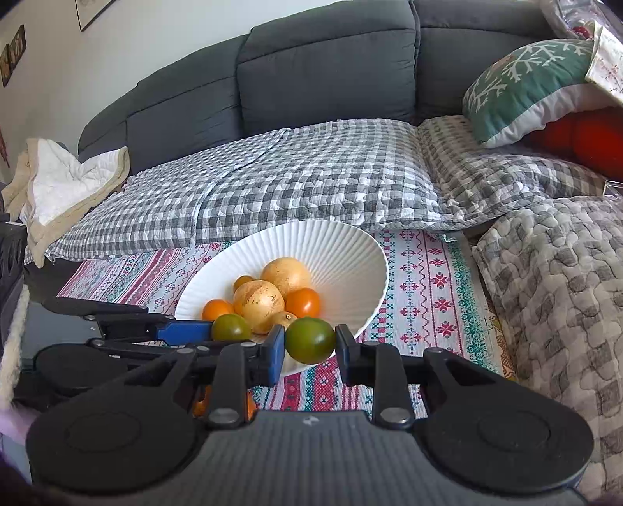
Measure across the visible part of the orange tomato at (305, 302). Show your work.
Physical size ≈ 3.1 cm
Edge pixels: (285, 302), (320, 302)
Apparent size = 320 - 285 = 35 px
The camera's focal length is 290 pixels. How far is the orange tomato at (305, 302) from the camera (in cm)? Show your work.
Distance from the camera = focal length * physical size / apparent size = 290 * 3.1 / 35 = 25.7 cm
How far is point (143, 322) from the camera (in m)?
0.177
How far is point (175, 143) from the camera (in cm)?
93.8
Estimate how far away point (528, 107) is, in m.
0.259
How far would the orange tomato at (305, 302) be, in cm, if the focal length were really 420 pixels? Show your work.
Distance from the camera = focal length * physical size / apparent size = 420 * 3.1 / 35 = 37.2 cm
